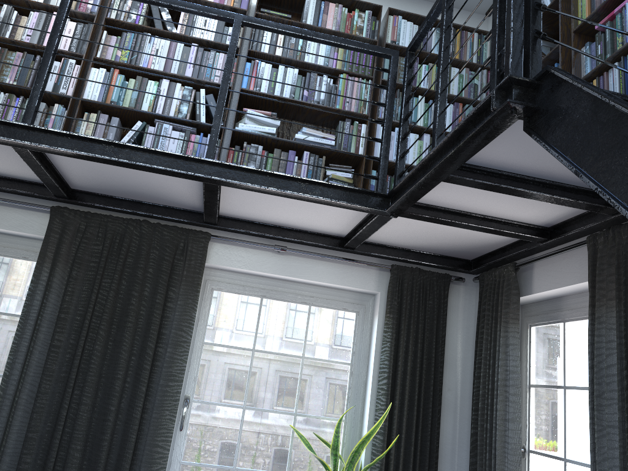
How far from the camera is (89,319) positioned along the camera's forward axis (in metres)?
3.04

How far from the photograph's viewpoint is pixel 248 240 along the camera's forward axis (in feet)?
11.3

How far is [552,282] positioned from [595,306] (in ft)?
1.63

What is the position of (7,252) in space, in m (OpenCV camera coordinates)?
(-1.85, 0.24, 3.28)

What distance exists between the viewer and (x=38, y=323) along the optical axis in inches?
117

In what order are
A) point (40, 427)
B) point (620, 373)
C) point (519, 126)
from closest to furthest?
point (519, 126)
point (620, 373)
point (40, 427)

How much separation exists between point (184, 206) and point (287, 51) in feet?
4.05

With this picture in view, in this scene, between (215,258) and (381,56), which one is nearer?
(381,56)

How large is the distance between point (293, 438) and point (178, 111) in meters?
2.11

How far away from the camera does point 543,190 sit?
2.25 meters

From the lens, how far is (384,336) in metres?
3.39

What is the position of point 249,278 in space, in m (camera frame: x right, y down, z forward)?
(-0.42, 0.42, 3.52)

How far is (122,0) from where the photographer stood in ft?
11.3

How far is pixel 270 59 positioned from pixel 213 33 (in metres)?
0.40

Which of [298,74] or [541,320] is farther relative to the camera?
[298,74]

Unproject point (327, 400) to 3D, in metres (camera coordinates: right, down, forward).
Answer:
(0.09, 1.17, 3.42)

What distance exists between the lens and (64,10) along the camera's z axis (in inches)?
104

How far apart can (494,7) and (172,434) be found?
2.67 m

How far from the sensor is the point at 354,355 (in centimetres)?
350

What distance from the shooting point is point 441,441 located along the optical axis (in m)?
3.33

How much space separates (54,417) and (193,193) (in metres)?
1.41

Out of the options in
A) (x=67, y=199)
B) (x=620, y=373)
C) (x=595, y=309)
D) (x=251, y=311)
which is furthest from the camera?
(x=251, y=311)
